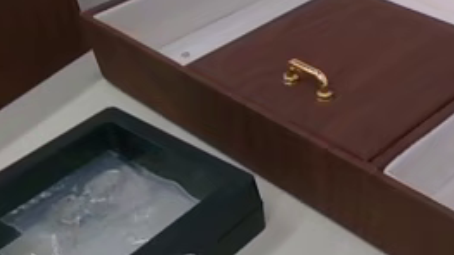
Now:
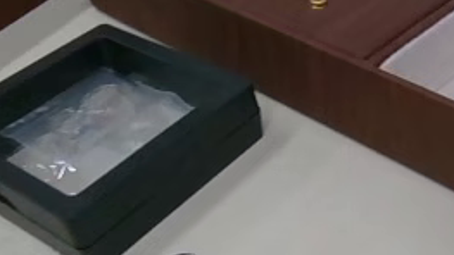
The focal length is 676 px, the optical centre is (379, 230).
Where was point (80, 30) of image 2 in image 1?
[88, 111]
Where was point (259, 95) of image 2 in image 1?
[263, 185]
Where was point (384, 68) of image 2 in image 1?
[387, 172]
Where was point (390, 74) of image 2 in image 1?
[394, 180]
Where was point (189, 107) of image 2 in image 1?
[191, 200]
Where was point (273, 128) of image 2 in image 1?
[276, 219]
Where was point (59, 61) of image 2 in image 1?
[64, 146]
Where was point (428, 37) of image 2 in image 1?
[435, 136]
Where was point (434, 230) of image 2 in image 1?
out of view
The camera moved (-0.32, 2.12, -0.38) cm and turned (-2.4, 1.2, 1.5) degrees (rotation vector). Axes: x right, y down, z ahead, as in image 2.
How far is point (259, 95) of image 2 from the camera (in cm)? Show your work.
Match in image 1: (263, 185)
Lens distortion: small
With the camera's turn undone = (263, 185) rotated by (2.4, -1.2, -1.5) degrees = (246, 160)
Disparity in y = 160 - 95 = 65 px
Pixels from centre = 160 - 230 = -70 px
Depth = (focal length × move down - pixels from centre × move ahead) / disparity = (676 × 2.12 - (-70) × (-0.38)) / 65 = (1433.12 - 26.6) / 65 = 1406.52 / 65 = 21.6 cm
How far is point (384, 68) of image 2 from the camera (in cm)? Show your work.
Match in image 1: (387, 172)
Lens distortion: small
With the camera's turn undone = (387, 172) rotated by (2.4, -1.2, -1.5) degrees = (371, 143)
Disparity in y = 143 - 68 = 75 px
Pixels from centre = 143 - 230 = -87 px
Depth = (focal length × move down - pixels from centre × move ahead) / disparity = (676 × 2.12 - (-87) × (-0.38)) / 75 = (1433.12 - 33.06) / 75 = 1400.06 / 75 = 18.7 cm
